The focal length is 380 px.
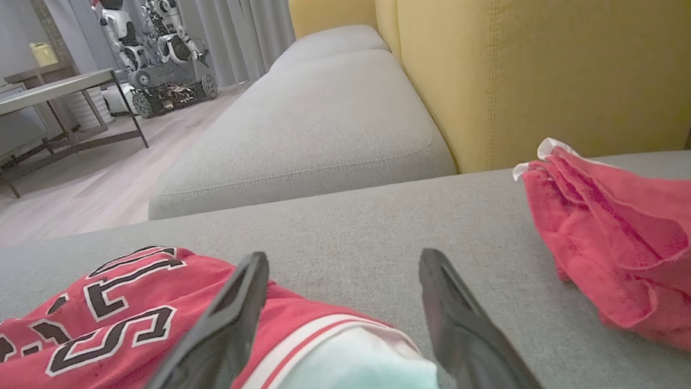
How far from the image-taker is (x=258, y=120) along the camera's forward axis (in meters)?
0.82

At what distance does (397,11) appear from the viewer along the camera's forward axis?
1.45m

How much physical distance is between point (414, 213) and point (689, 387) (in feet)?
0.74

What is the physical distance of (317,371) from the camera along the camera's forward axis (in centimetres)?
17.9

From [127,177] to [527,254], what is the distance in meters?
2.03

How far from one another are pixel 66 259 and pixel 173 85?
3.18 meters

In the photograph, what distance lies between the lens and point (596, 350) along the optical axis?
20.1 cm

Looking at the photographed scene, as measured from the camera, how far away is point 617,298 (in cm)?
19.0

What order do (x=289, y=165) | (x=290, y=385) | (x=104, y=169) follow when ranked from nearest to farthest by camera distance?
1. (x=290, y=385)
2. (x=289, y=165)
3. (x=104, y=169)

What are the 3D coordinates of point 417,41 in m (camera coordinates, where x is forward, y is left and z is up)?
(0.994, -0.182, 0.385)

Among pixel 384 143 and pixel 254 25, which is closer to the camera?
pixel 384 143

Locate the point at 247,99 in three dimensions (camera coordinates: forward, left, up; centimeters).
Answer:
(111.8, 28.6, 27.4)

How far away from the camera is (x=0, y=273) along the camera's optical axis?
424 millimetres

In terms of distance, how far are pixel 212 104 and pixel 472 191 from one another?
3124 mm

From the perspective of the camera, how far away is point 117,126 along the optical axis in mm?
3092

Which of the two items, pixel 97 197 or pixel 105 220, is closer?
pixel 105 220

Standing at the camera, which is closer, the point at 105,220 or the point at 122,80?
the point at 105,220

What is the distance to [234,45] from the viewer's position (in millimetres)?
3660

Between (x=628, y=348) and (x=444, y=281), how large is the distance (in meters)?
0.18

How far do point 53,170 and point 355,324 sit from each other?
276.4cm

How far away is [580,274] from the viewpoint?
8.05 inches

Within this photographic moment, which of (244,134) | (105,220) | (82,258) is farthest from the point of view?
(105,220)

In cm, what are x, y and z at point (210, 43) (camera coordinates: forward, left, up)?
(365.3, 127.8, 142.2)
